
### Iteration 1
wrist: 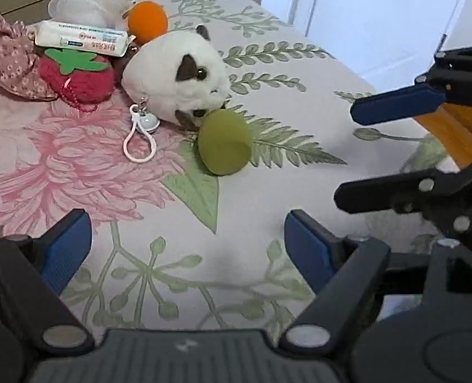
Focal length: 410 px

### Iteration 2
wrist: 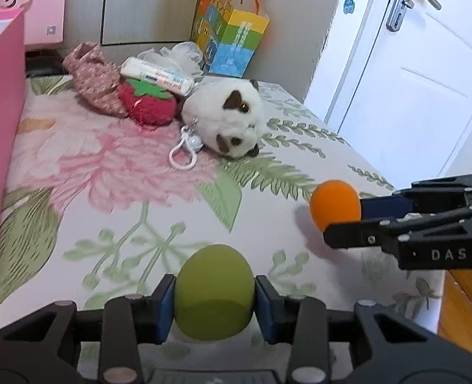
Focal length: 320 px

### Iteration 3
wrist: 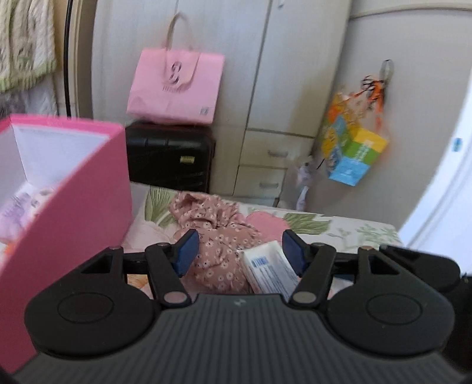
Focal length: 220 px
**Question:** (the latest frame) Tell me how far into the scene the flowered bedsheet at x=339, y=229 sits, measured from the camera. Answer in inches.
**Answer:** Maybe 11 in.

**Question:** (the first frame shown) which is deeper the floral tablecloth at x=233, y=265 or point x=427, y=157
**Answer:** Point x=427, y=157 is more distant.

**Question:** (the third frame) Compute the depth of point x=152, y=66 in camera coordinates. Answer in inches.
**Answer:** 26 in from the camera.

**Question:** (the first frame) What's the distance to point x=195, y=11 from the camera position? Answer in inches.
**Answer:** The camera is 18 in from point x=195, y=11.

